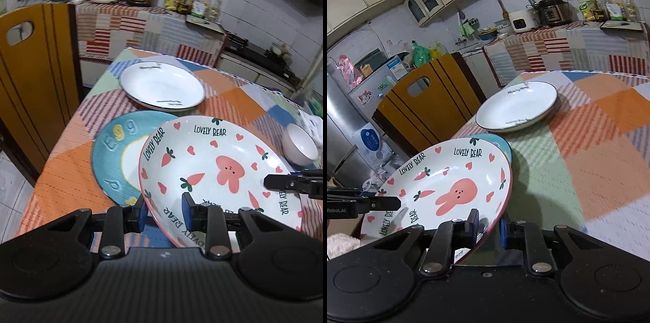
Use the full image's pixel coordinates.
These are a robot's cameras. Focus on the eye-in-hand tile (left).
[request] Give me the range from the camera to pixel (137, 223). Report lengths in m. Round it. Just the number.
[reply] 0.10
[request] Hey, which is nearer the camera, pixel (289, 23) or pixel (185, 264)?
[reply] pixel (185, 264)
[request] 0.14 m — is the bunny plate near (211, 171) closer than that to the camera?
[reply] No.
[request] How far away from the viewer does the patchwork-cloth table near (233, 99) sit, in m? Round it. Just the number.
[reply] 0.48
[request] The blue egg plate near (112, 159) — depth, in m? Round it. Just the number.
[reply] 0.28
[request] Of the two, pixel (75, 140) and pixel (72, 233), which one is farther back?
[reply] pixel (75, 140)
